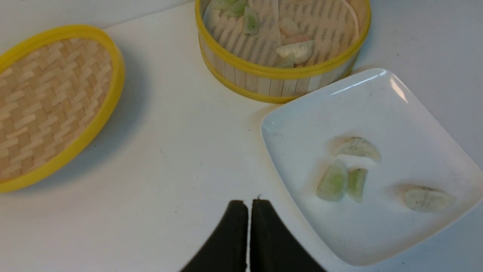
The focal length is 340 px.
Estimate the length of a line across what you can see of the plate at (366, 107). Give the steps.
Actual size ≈ 23.7 cm
Opposite edges: (327, 86), (421, 241)
Size in pixels = √((421 − 327)² + (241 − 86)²) = 181 px
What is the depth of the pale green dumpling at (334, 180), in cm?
43.5
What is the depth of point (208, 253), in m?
0.081
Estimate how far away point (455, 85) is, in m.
0.531
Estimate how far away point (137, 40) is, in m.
0.556
